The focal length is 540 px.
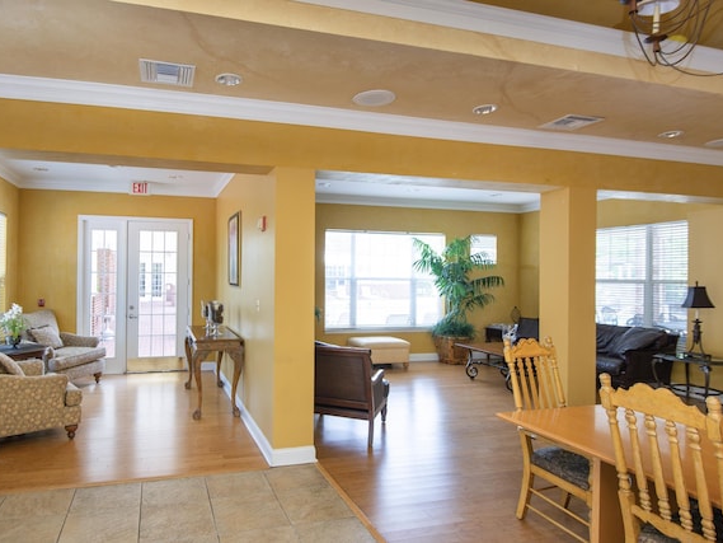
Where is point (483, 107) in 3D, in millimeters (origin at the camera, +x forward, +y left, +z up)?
(3819, -862, 1157)

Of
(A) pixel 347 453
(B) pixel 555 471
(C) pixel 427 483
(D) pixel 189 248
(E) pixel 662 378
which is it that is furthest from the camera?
(D) pixel 189 248

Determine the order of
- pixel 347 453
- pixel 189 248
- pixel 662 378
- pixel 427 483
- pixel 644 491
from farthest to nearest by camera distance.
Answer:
pixel 189 248 > pixel 662 378 > pixel 347 453 > pixel 427 483 > pixel 644 491

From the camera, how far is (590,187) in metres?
4.71

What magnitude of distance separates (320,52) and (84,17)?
1.13m

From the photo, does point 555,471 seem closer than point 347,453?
Yes

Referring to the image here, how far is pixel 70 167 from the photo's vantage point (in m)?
6.32

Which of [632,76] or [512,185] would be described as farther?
[512,185]

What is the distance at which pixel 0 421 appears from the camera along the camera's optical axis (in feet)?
13.9

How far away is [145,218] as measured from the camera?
25.4 ft

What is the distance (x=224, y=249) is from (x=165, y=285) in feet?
4.43

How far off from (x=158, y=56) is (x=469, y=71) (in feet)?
5.70

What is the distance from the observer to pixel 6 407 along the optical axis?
428cm

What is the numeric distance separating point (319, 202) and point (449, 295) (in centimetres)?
257

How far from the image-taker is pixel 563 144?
4599mm

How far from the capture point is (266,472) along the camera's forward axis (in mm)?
3825

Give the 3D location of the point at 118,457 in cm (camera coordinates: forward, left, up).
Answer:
(414, 184, -140)

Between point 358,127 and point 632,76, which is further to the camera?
point 358,127

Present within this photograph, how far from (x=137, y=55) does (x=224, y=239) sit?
423 cm

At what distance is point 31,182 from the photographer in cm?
718

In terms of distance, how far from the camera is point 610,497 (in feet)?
7.86

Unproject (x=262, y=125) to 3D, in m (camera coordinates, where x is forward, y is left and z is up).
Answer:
(3.84, 0.70, 1.03)

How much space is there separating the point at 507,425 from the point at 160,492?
3.11 metres
